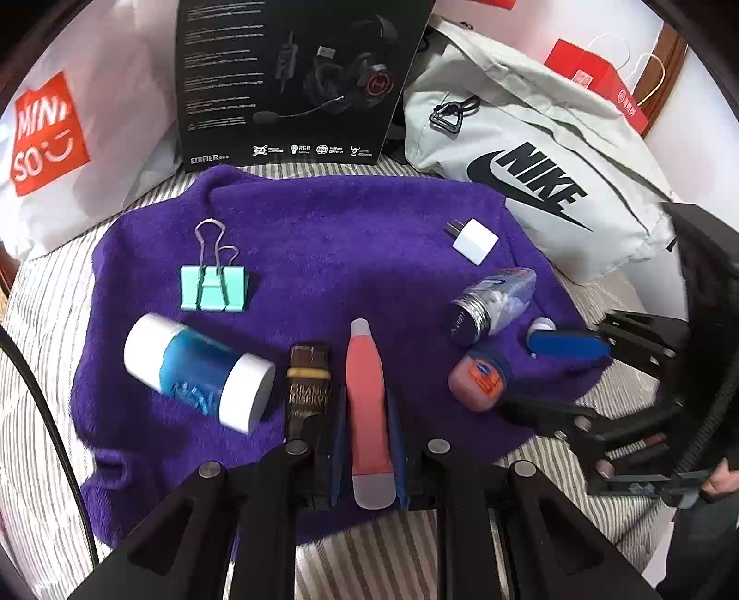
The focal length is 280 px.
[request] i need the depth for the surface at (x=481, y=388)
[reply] The depth is 0.151m.
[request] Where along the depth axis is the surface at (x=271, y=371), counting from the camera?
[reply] It's roughly 0.125m from the lens.
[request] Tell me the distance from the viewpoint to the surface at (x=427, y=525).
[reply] Maybe 0.127m.
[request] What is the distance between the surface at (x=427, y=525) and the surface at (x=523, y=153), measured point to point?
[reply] Around 0.312m, point to point.
